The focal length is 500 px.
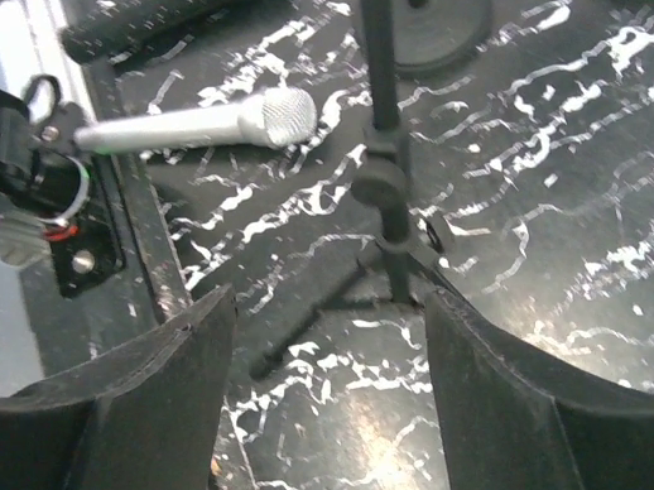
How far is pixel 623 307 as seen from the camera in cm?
31.7

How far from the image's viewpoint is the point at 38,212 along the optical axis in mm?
438

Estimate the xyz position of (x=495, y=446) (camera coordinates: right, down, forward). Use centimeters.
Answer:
(2.9, 3.5, 8.6)

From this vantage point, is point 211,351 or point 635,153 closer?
point 211,351

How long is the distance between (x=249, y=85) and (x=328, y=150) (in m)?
0.11

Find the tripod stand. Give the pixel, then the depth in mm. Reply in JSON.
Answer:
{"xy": [380, 164], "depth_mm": 186}

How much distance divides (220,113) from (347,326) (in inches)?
7.82

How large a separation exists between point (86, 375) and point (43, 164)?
15.57 inches

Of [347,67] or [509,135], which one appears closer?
[509,135]

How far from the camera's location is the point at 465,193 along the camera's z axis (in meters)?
0.36

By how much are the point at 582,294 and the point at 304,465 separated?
225 millimetres

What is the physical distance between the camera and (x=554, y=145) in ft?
1.16

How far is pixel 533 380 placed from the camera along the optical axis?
0.08 meters

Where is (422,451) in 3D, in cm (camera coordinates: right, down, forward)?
(6.4, 13.9, 33.4)

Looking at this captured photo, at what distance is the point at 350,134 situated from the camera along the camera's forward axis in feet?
1.33

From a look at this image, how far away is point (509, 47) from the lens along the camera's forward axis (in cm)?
38.1

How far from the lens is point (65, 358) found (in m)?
0.44
